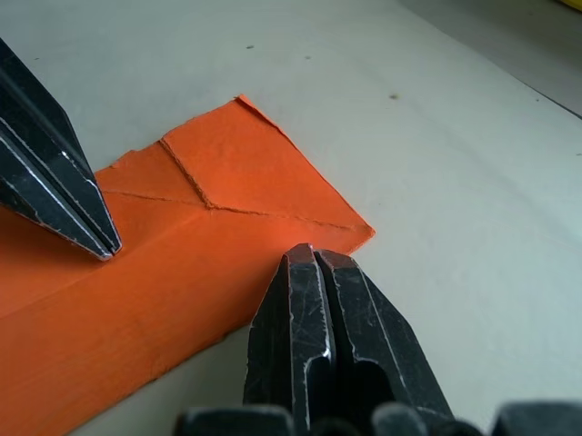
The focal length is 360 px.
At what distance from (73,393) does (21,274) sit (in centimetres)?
4.0

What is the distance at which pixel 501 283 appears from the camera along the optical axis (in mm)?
104

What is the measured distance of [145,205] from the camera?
0.116 metres

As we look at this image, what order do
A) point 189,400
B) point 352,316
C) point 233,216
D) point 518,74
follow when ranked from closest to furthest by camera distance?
1. point 352,316
2. point 189,400
3. point 233,216
4. point 518,74

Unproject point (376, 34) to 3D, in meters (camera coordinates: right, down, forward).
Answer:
(0.043, -0.093, 0.180)

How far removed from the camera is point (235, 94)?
150mm

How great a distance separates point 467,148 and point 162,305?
122 mm

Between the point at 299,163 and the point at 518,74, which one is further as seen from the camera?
the point at 518,74

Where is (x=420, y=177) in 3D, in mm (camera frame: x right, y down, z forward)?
(47, -14, 128)

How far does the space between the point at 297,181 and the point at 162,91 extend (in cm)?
7.6

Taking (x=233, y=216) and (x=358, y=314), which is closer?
(x=358, y=314)

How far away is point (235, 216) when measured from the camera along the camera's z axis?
4.52 inches

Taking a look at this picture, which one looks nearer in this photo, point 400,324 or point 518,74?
point 400,324

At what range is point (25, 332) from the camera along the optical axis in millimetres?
93

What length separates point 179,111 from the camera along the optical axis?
0.144 m

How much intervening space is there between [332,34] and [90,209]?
0.475 ft

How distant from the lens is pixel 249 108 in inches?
5.70

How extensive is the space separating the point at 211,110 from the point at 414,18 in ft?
0.416

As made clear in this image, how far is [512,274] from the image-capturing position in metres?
0.106

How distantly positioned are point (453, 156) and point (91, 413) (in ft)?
0.454

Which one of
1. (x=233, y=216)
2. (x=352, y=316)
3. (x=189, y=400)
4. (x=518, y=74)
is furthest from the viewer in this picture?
(x=518, y=74)

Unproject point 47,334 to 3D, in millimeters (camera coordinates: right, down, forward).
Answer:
(-64, 31, 93)

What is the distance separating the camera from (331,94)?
0.498 feet
